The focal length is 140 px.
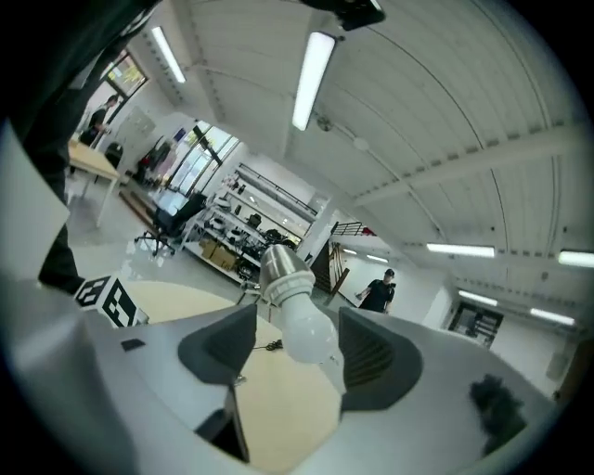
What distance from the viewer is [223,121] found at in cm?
255.3

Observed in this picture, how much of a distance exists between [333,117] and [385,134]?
2.387 ft

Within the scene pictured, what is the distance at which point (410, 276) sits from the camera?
3.87 m

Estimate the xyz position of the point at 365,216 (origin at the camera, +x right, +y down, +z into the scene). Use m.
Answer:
(1.634, -0.561, 3.276)

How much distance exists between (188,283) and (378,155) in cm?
324.3

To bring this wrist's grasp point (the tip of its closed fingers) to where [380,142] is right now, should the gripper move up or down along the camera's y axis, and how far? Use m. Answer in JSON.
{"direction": "up", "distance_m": 1.328}

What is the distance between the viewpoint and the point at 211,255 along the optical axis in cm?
223.7

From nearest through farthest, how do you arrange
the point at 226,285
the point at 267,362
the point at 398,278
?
the point at 267,362, the point at 226,285, the point at 398,278

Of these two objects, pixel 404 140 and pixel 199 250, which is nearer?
pixel 404 140

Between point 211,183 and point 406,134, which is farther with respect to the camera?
point 211,183

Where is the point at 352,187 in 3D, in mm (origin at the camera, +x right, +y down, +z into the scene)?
(1137, -1115, 2823)

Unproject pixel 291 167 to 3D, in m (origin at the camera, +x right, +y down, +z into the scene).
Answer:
(-0.183, -1.613, 2.924)

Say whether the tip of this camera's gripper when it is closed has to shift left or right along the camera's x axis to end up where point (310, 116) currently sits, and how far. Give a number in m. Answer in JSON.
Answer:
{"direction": "right", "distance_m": 0.129}

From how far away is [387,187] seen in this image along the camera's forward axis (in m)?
2.05

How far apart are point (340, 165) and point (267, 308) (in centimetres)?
297.9

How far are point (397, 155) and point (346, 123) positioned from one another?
803 mm

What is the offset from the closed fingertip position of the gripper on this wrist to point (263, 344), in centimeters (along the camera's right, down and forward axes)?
(-16.4, 43.9, 43.8)

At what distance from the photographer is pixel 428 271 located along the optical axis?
132.91 inches

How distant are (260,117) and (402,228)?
12.945 feet

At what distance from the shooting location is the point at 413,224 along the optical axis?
8.185ft

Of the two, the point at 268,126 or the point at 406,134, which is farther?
the point at 268,126

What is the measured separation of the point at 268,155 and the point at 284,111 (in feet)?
3.79

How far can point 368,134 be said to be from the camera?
4.806 feet

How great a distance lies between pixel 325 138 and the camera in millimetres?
1966

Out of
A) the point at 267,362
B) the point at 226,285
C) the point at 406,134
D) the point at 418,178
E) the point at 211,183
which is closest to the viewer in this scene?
the point at 267,362

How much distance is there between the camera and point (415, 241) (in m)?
3.02

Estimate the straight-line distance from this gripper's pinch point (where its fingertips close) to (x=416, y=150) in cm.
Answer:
211.2
